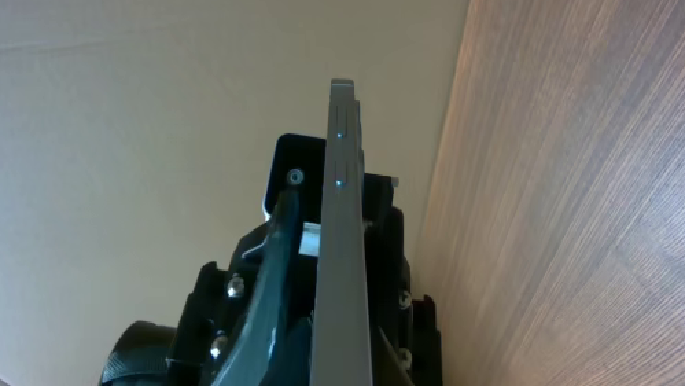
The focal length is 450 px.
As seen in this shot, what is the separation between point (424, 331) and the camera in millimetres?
190

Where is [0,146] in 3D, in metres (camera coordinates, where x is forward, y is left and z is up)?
(0.428, 0.336, 0.046)

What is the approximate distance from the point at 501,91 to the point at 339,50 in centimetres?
18.0

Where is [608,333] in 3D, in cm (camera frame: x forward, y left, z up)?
(41.6, -24.6, -12.9)

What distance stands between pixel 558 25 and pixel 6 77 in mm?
482

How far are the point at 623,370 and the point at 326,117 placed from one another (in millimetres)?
397

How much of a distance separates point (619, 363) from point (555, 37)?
300mm

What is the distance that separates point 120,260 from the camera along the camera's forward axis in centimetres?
61.2

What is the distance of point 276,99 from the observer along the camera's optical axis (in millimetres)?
499

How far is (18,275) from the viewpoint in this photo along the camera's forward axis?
0.569 metres

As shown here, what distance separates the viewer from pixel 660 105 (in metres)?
0.302

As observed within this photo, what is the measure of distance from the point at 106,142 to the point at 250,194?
0.632ft

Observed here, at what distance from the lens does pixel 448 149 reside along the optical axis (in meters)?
0.639

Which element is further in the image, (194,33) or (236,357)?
(194,33)

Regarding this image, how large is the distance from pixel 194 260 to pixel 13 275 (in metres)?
0.225

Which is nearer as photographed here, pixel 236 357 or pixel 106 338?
pixel 236 357

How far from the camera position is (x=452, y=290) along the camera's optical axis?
76.4 centimetres

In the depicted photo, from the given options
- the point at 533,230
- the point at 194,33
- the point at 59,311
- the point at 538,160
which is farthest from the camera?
the point at 59,311

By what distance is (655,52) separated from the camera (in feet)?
0.971

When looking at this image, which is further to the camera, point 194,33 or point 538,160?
point 538,160

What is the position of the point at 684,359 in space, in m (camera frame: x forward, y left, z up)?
(0.341, -0.258, -0.125)

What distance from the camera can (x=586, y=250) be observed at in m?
0.414

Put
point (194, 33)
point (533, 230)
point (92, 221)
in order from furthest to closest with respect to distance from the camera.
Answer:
1. point (92, 221)
2. point (533, 230)
3. point (194, 33)
